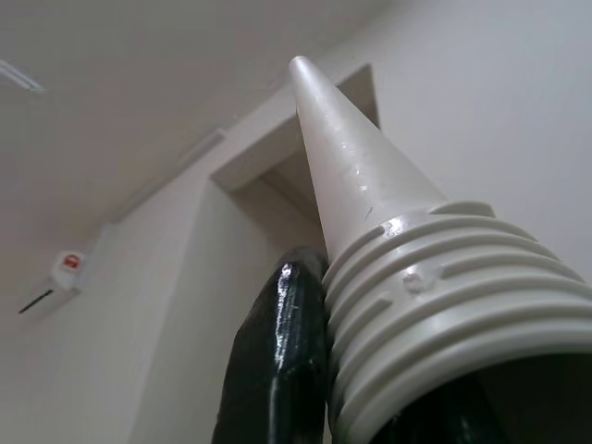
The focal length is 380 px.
Do you think the surface at <369, 217> or the surface at <324, 102> is closer to the camera? the surface at <369, 217>
Estimate the distance from the camera to the surface at <508, 33>. (in cm) approximately 86 centimetres
Does the surface at <390, 230> sit beyond the 3 centimetres mark from the camera? yes
What depth does the camera see the surface at <321, 318> at, in cm? approximately 6 centimetres
So how far is the surface at <369, 217> from the surface at <508, 33>, in cm? approximately 101 centimetres
What's the depth to the surface at <484, 46>, in cm? approximately 88 centimetres
In this photo, does the surface at <473, 43> lie less than 40 centimetres from the point the shot was taken from? no
